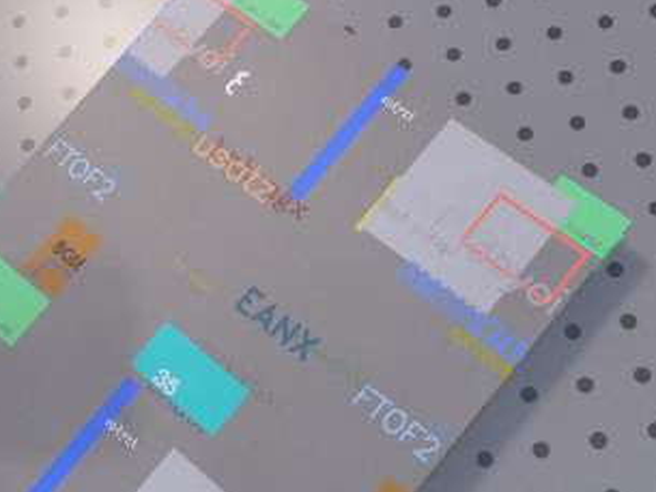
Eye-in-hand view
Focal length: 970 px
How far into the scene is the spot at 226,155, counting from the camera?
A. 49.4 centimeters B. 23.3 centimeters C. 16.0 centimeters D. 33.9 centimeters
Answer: B
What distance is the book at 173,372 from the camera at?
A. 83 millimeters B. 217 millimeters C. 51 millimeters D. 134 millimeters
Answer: B
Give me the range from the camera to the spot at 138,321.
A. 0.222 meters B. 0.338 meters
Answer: A
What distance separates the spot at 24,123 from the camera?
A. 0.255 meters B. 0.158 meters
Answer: A
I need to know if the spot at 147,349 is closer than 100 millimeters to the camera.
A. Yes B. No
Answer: B
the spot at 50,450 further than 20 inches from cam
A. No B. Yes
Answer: A
